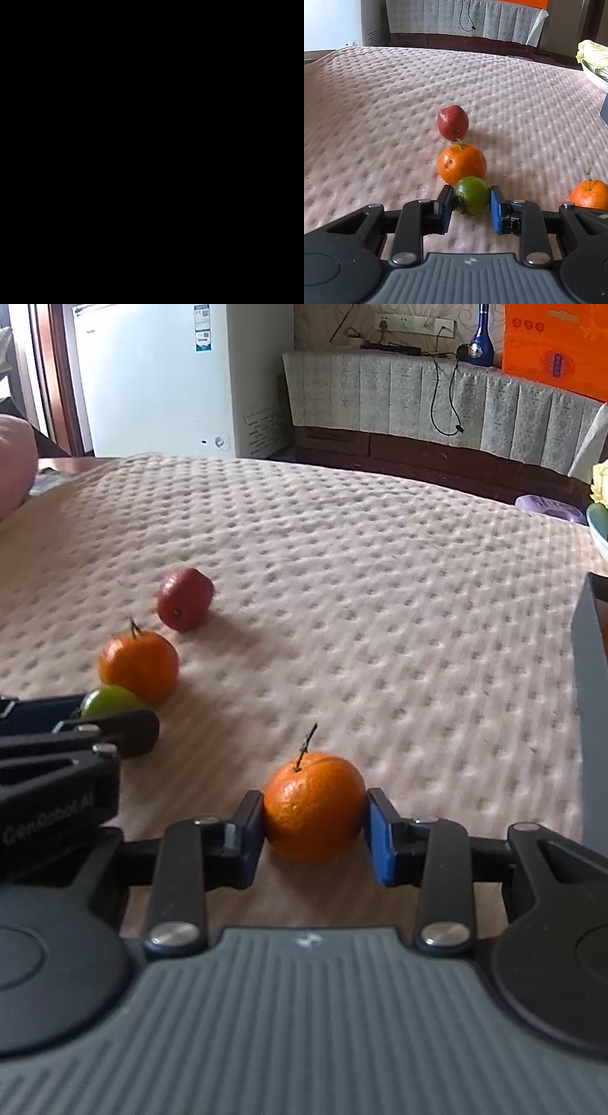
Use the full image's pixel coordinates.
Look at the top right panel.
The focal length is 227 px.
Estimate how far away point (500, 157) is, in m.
0.224
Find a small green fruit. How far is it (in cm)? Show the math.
Pixel: (471, 197)
Edges: (464, 177), (483, 211)
Size in pixels = √((483 - 464)² + (211 - 177)²) = 39 px
Real size ≈ 2.7 cm
Depth = focal length × real size / size in pixels = 227 × 2.7 / 39 = 15.7 cm
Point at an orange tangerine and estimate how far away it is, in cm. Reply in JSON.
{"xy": [461, 163], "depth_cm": 17.4}
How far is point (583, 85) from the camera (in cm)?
40.3
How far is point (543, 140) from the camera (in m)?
0.253
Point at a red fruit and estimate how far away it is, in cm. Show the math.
Pixel: (453, 122)
Edges: (438, 129), (468, 117)
Size in pixels = √((468 - 438)² + (129 - 117)²) = 32 px
Real size ≈ 3.2 cm
Depth = focal length × real size / size in pixels = 227 × 3.2 / 32 = 22.7 cm
